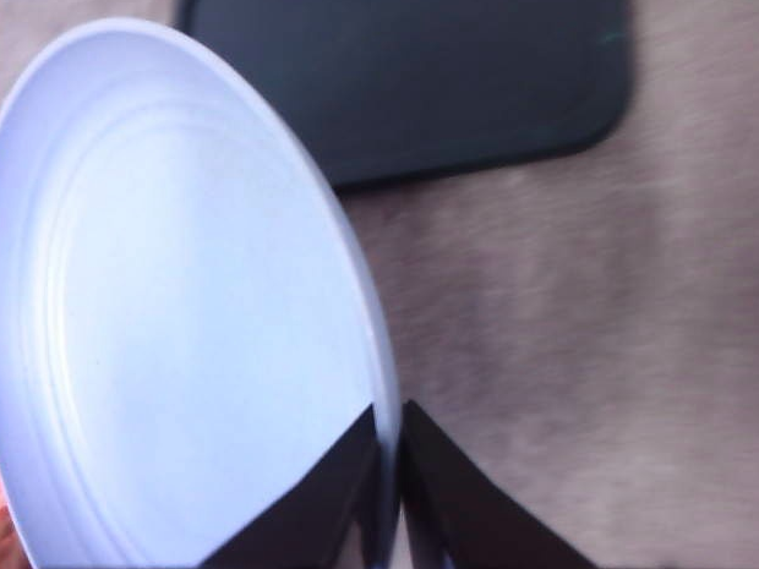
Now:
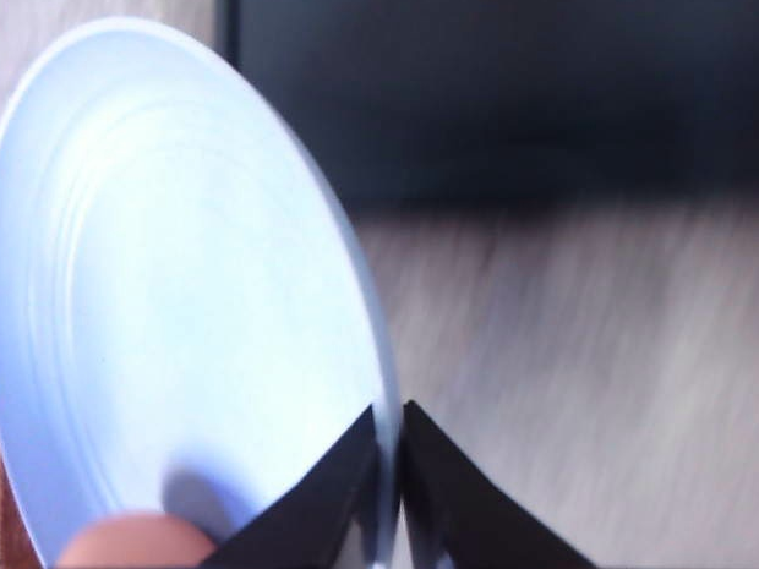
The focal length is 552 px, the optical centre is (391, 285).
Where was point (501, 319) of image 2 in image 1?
[394, 273]
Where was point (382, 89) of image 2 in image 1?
[304, 108]
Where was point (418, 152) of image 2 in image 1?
[330, 150]
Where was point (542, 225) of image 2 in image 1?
[425, 195]
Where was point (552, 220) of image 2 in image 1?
[432, 191]
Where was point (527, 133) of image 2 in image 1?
[412, 127]
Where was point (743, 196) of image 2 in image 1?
[557, 152]
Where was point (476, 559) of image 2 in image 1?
on the gripper
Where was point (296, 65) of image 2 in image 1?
hidden
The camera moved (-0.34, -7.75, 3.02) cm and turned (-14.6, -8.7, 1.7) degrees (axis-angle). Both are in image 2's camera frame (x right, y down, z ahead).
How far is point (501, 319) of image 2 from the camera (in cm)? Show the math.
In image 1: (394, 273)
Lens distortion: small
With the camera's turn undone = (394, 273) rotated by (14.6, 8.7, -1.7) degrees = (478, 126)
Parallax in y = 126 - 319 = -193 px
Pixels from centre = 126 - 285 = -159 px
Depth = (focal length * move down - pixels from centre * move ahead) / parallax = (552 * (-7.75) - (-159) * 3.02) / (-193) = (-4278 - (-480.18)) / (-193) = -3797.82 / (-193) = 19.7 cm
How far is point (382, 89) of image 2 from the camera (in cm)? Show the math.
In image 1: (304, 108)
Lens distortion: small
With the camera's turn undone = (304, 108) rotated by (14.6, 8.7, -1.7) degrees = (375, -59)
Parallax in y = -59 - 89 = -148 px
Pixels from centre = -59 - 285 = -344 px
Depth = (focal length * move down - pixels from centre * move ahead) / parallax = (552 * (-7.75) - (-344) * 3.02) / (-148) = (-4278 - (-1038.88)) / (-148) = -3239.12 / (-148) = 21.9 cm
